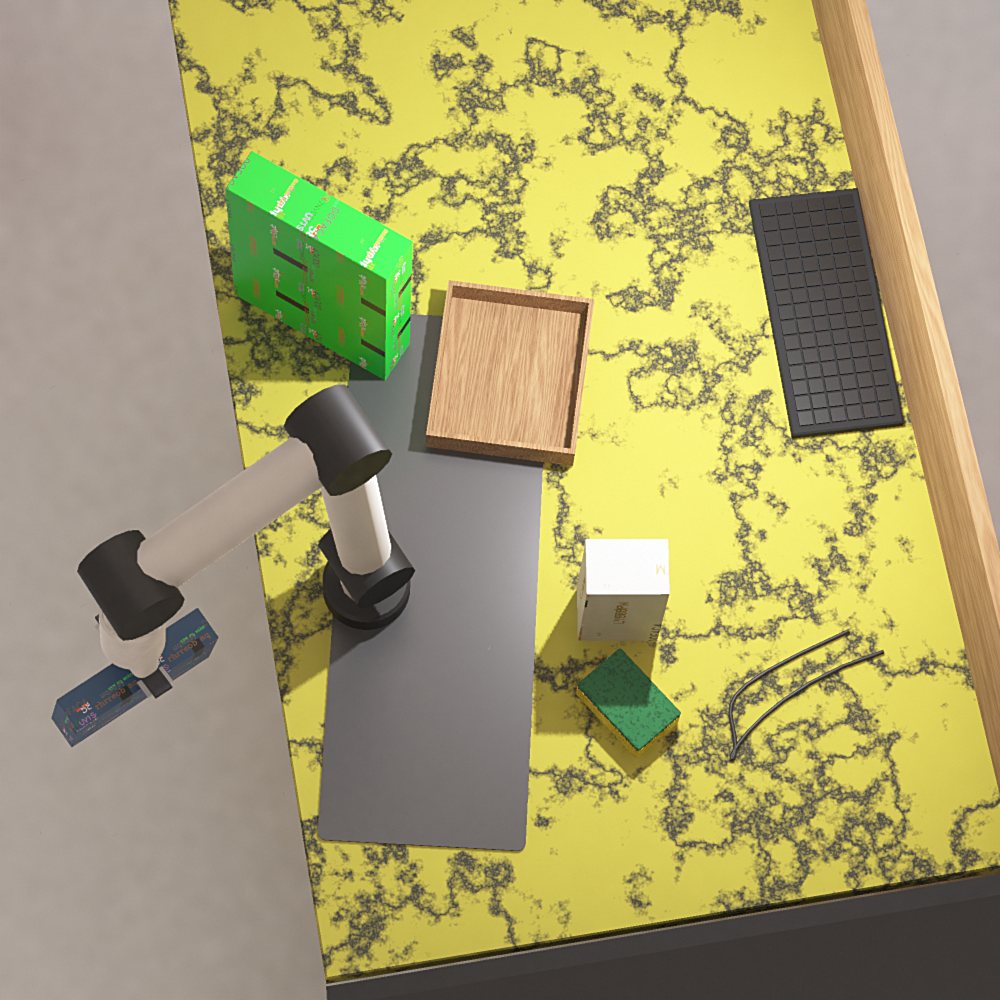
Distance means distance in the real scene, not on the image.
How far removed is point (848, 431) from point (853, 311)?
0.146 metres

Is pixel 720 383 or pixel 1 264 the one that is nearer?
pixel 720 383

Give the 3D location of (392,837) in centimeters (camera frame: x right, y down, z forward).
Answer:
(-11.7, 36.8, 360.0)

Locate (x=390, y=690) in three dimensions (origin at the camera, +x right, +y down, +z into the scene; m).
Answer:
(-0.122, 0.211, 3.659)

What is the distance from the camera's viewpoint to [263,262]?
368.3cm

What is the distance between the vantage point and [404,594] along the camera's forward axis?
3663mm

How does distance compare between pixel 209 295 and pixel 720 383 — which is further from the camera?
pixel 209 295

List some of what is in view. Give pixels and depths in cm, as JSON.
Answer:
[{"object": "box", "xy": [319, 265], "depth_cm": 359.9}, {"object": "sponge", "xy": [628, 702], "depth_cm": 363.3}]

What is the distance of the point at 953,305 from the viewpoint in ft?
15.631

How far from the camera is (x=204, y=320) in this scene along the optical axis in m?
4.712

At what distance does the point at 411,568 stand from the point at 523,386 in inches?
12.44

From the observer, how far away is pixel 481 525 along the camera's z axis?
12.243 feet

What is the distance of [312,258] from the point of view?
3.592m

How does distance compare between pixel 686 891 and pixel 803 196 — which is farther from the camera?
pixel 803 196

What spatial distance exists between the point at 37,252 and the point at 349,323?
3.820 ft

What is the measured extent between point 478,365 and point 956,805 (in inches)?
29.10

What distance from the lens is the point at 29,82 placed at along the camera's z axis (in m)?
4.835

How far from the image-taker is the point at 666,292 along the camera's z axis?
12.617 ft
